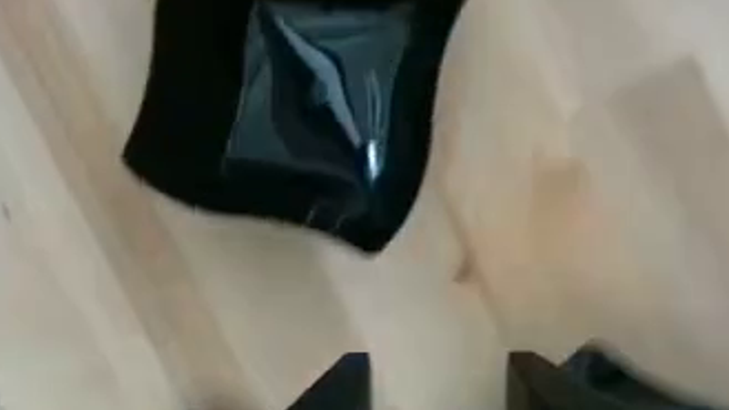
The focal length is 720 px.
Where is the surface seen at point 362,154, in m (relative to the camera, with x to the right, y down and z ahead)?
(0.000, -0.014, 0.205)

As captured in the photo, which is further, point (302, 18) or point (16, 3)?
point (16, 3)

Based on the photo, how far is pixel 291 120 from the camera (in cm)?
21.0

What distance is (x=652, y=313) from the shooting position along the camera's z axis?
0.221 metres

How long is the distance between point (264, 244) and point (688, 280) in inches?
5.36

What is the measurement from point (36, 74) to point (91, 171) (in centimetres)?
3.9

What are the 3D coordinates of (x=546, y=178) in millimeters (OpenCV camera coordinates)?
(57, -8, 227)

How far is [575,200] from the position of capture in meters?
0.225

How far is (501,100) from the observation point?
0.230 metres

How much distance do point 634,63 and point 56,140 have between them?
0.194 meters

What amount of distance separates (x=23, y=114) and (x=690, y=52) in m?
0.222

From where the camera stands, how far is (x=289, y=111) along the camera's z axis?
0.210 meters

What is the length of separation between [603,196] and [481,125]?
0.044 m

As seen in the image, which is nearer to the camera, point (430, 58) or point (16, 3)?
point (430, 58)

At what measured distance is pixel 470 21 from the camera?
0.231 m

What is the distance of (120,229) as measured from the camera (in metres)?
0.254

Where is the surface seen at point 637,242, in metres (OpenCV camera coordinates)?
(0.085, 0.012, 0.222)

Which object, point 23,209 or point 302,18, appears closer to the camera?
point 302,18

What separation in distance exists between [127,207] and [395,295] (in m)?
0.098

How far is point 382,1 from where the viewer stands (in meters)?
0.210

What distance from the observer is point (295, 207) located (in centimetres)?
20.6
